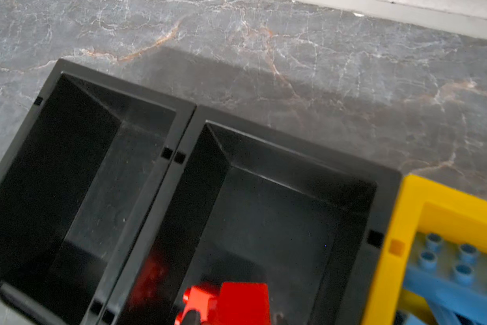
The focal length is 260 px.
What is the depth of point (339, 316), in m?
0.12
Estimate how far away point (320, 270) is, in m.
0.19
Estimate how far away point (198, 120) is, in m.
0.16
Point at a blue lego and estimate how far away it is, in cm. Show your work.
Position in the image: (476, 283)
Endpoints: (454, 311), (479, 251)
Size in the image = √((479 − 454)² + (311 − 251)²) = 65 px
Real size ≈ 3.4 cm
Distance = focal length × real size ÷ size in the image = 260 × 3.4 ÷ 65 = 13.6 cm
